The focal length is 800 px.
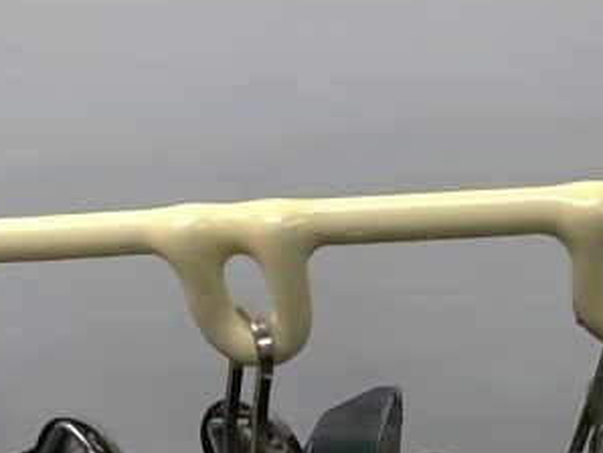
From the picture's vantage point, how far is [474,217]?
9.7 cm

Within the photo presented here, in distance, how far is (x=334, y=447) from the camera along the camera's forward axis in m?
0.079

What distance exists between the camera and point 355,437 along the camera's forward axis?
8.0cm

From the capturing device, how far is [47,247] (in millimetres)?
106
